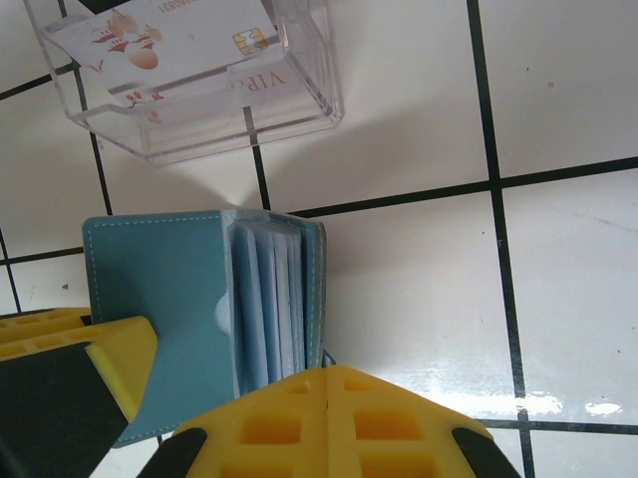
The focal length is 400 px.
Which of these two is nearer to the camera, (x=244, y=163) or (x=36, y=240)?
(x=244, y=163)

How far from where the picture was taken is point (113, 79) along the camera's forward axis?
16.6 centimetres

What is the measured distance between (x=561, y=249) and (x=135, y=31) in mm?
179

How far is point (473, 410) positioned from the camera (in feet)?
0.549

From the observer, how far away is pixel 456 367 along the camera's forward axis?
0.167m

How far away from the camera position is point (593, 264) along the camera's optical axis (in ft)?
0.472

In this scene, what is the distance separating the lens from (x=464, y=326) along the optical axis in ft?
0.536

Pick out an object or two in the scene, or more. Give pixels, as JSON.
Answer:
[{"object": "card holder", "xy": [165, 289]}, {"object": "credit cards", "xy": [267, 309]}]

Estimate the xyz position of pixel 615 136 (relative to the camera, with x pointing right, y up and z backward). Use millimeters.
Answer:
(103, 37, -136)

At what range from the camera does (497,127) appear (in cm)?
14.8

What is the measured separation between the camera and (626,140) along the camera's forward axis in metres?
0.135

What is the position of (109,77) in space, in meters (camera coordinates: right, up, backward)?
(-0.089, 0.071, -0.166)

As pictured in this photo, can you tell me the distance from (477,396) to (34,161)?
275mm

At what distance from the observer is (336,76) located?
0.165 metres

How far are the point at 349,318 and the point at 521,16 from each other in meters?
0.136

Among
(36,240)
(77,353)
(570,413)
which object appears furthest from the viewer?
(36,240)

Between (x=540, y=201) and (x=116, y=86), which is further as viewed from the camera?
(x=116, y=86)

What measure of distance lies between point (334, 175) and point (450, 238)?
2.19 inches
